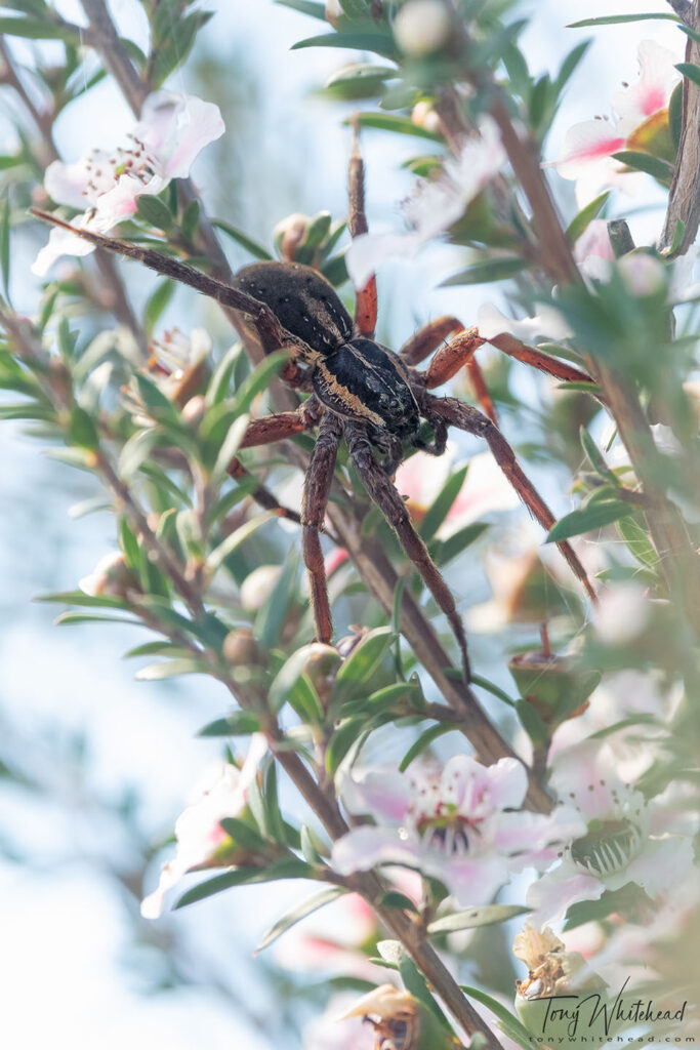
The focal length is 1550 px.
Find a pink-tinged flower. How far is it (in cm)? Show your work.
Position in the image: (449, 824)
Opposite edges: (346, 807), (579, 833)
Span in the image = √((579 - 346)² + (833 - 807)²) = 234 px
Real span ≈ 1.5 cm
Depth = focal length · real span / span in the image = 1550 · 1.5 / 234 = 9.9 cm
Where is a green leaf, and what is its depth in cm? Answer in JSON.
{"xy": [621, 18], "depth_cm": 10.1}
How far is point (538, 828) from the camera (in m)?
0.098
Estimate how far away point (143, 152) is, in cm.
11.8
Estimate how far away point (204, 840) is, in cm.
10.5
